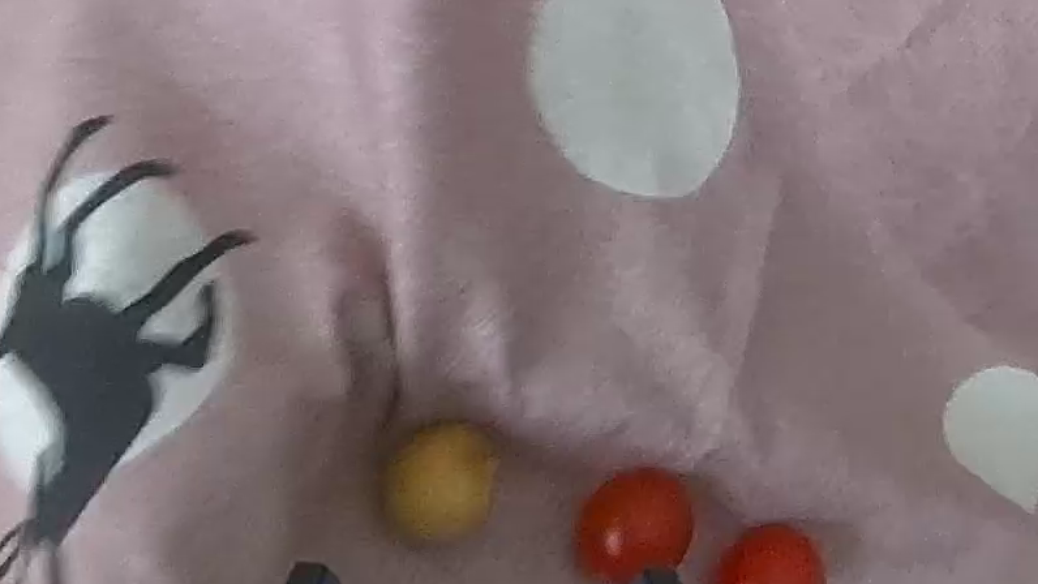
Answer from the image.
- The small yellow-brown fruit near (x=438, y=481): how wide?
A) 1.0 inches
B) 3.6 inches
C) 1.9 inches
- A)
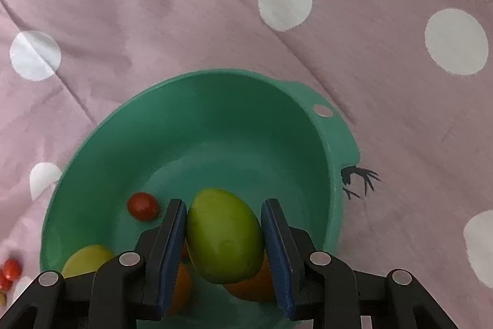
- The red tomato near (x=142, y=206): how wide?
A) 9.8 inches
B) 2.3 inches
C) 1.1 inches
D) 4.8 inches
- C)
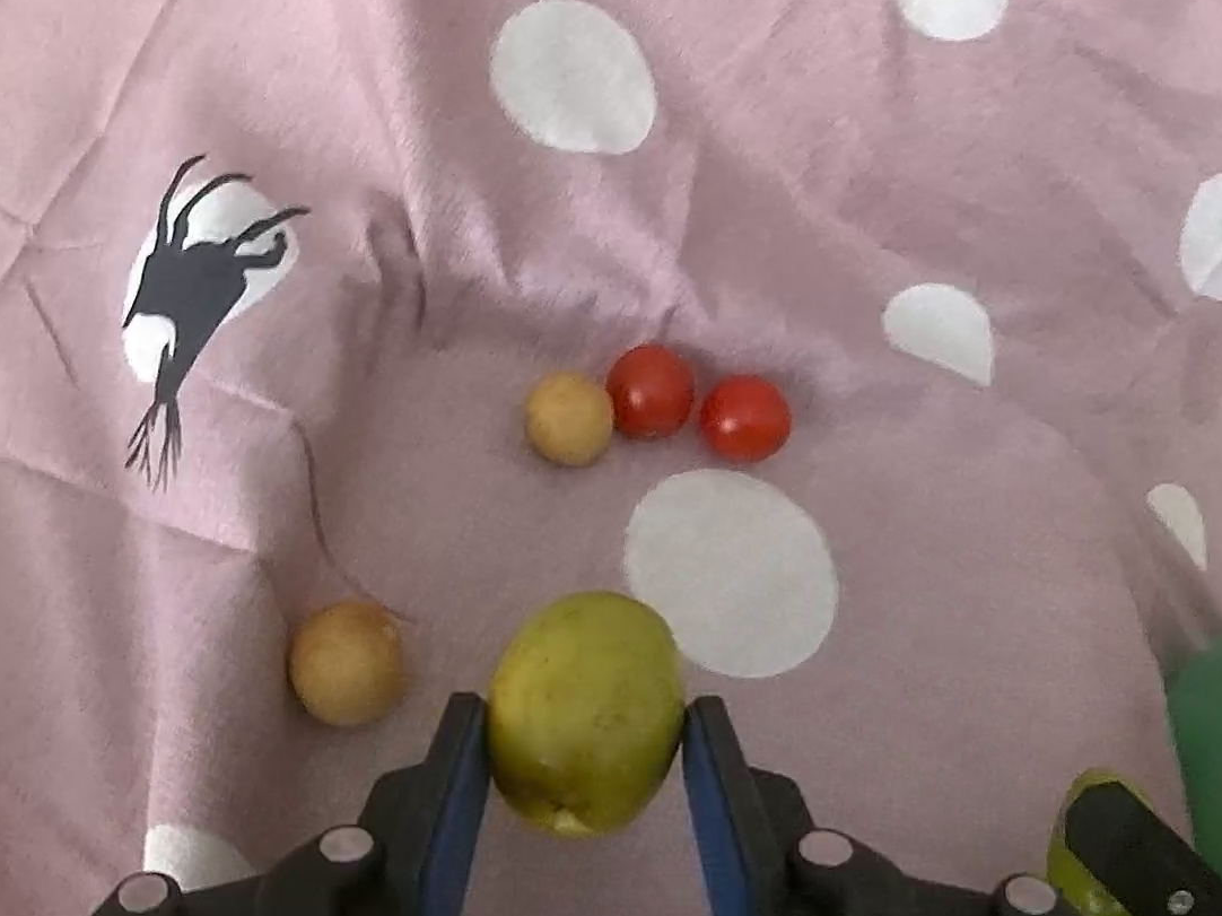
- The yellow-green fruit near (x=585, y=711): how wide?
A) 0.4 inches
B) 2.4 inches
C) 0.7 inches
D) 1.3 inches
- D)
